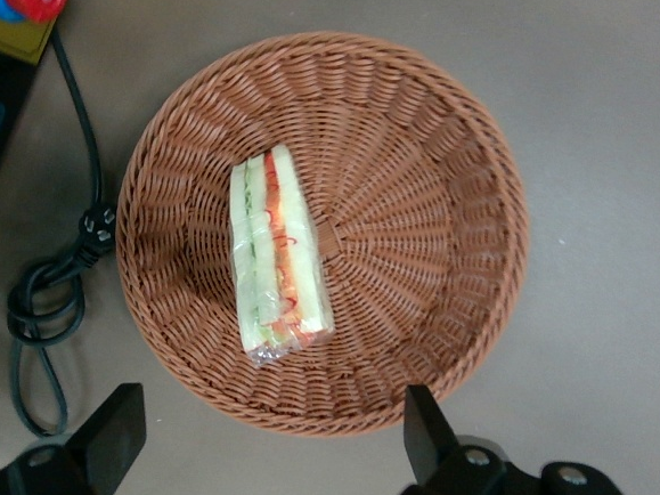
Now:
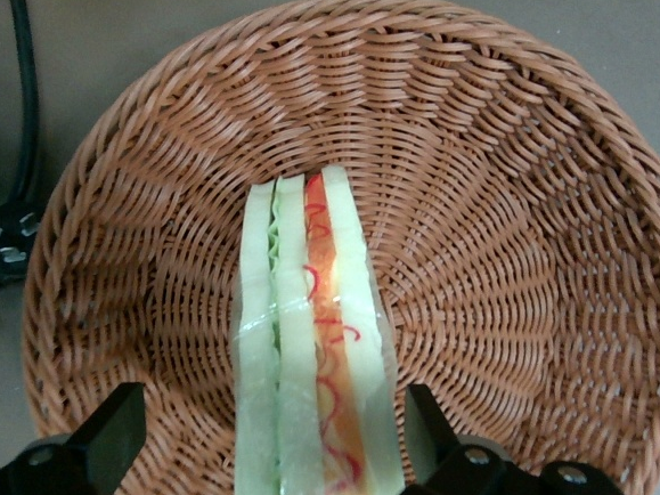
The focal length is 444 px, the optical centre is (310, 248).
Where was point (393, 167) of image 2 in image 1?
[321, 136]
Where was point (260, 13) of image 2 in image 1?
[213, 64]
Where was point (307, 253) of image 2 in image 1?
[265, 202]
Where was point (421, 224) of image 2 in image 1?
[345, 170]
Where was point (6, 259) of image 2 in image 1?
[100, 238]
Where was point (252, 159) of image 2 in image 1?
[231, 148]
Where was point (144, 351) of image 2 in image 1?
[190, 281]
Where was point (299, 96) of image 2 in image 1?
[251, 104]
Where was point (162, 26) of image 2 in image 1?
[159, 73]
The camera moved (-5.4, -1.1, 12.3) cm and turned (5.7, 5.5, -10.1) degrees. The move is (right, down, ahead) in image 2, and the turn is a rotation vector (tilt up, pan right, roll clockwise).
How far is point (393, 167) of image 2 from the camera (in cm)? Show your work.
Match in image 1: (321, 136)
Lens distortion: small
Without the rotation = (321, 136) rotated by (-5.7, -5.5, 10.1) degrees = (294, 182)
Shift in x = 294 − 393 = -99 px
Pixels from centre = 294 − 310 = -16 px
Depth = (focal length × move right − pixels from centre × move ahead) / shift = (444 × (-5.4) − (-16) × 12.3) / (-99) = (-2397.6 − (-196.8)) / (-99) = -2200.8 / (-99) = 22.2 cm
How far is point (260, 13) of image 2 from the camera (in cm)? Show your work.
Match in image 1: (213, 64)
Lens distortion: small
Without the rotation = (213, 64) rotated by (-5.7, -5.5, 10.1) degrees = (202, 93)
Shift in y = 93 − 13 = 80 px
Pixels from centre = 93 − 248 = -155 px
Depth = (focal length × move down − pixels from centre × move ahead) / shift = (444 × (-1.1) − (-155) × 12.3) / 80 = (-488.4 − (-1906.5)) / 80 = 1418.1 / 80 = 17.7 cm
